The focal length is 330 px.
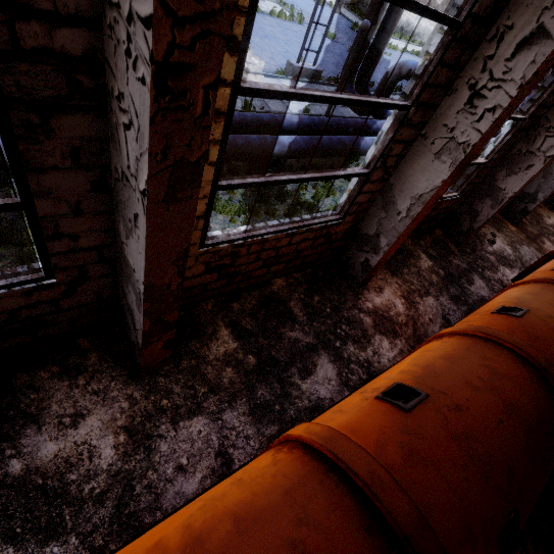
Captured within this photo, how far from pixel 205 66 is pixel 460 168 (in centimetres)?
451

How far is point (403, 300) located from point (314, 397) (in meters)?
3.49

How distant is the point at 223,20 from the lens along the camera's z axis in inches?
68.8

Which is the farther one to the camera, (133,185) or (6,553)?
(6,553)

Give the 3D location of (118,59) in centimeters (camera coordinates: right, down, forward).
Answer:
(-97, -133, 209)

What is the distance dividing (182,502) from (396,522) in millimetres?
2615

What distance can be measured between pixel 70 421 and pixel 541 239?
15403mm

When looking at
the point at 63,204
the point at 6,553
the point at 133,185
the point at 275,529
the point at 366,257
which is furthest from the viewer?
the point at 366,257

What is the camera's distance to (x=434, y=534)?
2.31 meters

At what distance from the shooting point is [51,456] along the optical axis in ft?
12.1

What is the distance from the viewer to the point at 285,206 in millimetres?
8825

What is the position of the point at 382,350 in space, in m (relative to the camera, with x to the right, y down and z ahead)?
(2.10, 1.47, 6.40)

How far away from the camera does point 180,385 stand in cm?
462

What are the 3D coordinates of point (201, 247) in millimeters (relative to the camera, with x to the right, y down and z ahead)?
(-1016, -393, 4465)

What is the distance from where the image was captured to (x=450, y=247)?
9.43 metres

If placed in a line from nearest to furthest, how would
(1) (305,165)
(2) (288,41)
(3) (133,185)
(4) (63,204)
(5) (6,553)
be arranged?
(3) (133,185) → (4) (63,204) → (5) (6,553) → (1) (305,165) → (2) (288,41)

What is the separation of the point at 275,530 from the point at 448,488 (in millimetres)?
1478

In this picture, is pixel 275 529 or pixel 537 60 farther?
pixel 537 60

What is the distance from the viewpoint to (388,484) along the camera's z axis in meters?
2.48

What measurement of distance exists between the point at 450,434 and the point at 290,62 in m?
16.1

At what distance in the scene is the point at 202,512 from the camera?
2.47 meters

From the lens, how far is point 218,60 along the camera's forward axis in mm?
1885

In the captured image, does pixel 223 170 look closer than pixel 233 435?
No
